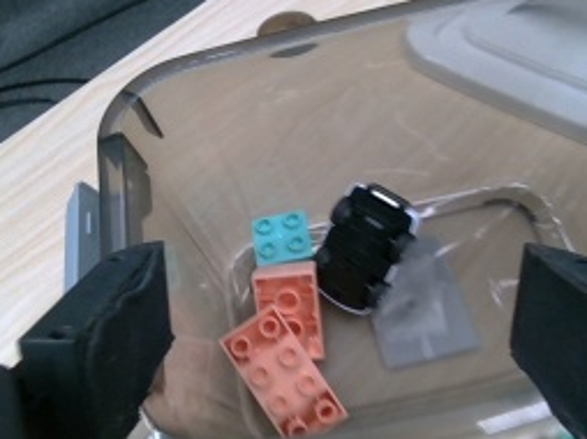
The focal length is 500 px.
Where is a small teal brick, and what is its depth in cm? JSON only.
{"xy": [285, 239], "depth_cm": 27.9}
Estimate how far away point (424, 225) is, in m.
0.300
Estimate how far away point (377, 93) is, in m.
0.354
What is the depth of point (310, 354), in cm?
26.2
